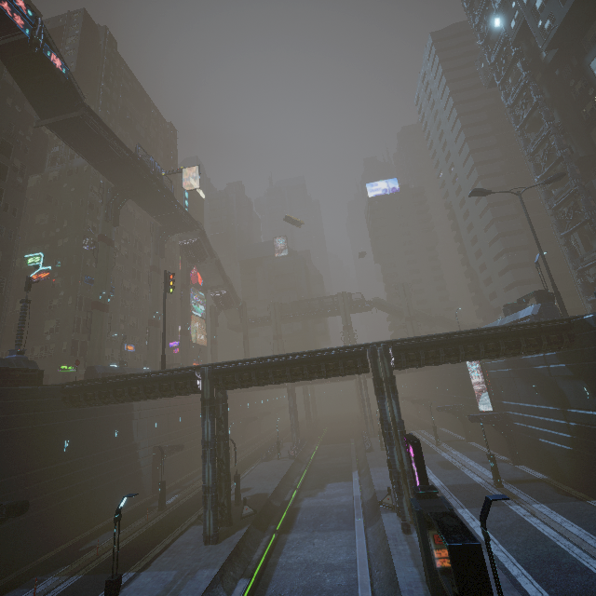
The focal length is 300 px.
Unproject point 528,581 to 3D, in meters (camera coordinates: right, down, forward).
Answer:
(10.56, 12.99, 13.66)

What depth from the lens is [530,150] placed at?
124 ft

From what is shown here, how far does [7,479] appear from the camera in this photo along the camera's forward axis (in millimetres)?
20281

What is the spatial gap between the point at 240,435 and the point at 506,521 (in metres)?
52.7

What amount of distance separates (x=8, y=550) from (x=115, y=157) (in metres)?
37.2

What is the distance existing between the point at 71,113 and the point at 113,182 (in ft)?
33.1

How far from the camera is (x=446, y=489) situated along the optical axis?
25.5 metres

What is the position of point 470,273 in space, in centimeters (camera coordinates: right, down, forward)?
(3750, -536, 6469)

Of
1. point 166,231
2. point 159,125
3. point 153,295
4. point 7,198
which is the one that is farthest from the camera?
point 159,125

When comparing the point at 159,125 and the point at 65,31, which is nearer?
the point at 65,31

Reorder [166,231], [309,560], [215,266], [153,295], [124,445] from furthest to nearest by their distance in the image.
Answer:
[215,266], [166,231], [153,295], [124,445], [309,560]

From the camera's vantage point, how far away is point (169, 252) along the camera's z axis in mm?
64188

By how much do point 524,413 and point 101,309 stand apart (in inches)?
1840

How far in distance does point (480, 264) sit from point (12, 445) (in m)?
70.9

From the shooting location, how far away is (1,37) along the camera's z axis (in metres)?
26.4

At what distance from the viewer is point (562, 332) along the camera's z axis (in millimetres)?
20172

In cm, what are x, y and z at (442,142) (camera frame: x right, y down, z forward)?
(3329, -3586, 6850)

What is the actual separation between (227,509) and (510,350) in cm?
2413

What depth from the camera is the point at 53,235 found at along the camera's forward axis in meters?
45.8

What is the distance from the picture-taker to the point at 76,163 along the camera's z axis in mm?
45688

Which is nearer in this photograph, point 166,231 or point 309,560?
point 309,560

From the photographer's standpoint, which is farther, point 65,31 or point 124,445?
point 65,31

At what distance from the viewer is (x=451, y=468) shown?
30.7 m
